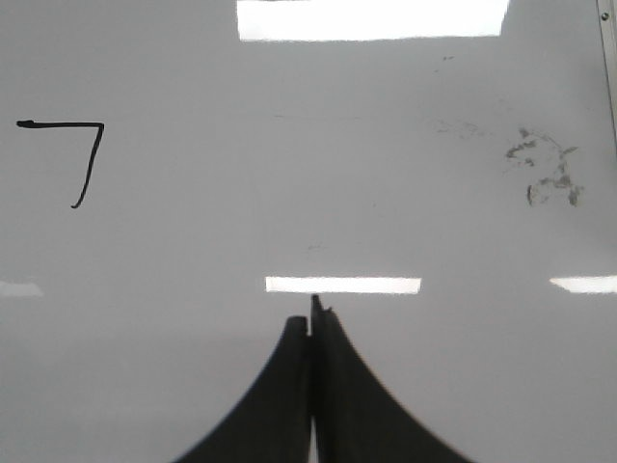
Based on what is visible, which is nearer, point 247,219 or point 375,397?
point 375,397

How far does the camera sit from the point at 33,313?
328mm

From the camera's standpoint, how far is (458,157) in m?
0.35

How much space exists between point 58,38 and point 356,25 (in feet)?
0.75

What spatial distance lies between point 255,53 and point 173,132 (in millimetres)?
88

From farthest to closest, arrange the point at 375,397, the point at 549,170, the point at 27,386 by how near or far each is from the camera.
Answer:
1. the point at 549,170
2. the point at 27,386
3. the point at 375,397

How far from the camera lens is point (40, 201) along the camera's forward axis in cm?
34.4

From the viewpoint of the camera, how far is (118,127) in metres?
0.35

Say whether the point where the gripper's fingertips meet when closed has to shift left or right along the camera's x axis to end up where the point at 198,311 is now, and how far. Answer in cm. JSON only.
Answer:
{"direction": "left", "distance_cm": 7.7}

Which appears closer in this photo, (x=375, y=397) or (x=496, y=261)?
(x=375, y=397)

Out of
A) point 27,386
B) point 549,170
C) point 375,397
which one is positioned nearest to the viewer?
point 375,397

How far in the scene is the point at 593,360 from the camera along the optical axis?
12.77 inches

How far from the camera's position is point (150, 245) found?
33.8 centimetres

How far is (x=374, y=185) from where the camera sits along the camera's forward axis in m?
0.35

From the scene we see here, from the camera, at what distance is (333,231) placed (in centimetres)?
34.0

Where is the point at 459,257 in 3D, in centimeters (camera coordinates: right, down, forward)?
(10.9, 2.6, 33.7)

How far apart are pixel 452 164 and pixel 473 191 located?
0.98 inches

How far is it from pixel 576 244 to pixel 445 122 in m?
0.13

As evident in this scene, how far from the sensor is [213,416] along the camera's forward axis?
31.6cm

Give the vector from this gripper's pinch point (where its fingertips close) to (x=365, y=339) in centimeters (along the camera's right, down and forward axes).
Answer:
(3.8, 5.0, 21.1)

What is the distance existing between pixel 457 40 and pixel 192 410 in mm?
331

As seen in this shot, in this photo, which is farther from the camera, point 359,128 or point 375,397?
point 359,128

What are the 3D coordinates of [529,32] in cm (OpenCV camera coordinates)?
(17.3, -14.5, 37.0)

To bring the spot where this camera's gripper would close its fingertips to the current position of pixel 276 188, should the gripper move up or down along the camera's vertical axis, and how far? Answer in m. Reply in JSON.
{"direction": "up", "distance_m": 0.055}

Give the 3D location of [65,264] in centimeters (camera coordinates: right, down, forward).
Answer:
(-16.8, 3.1, 33.5)

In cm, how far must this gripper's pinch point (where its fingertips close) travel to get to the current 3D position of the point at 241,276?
22.3

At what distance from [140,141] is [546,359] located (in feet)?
1.06
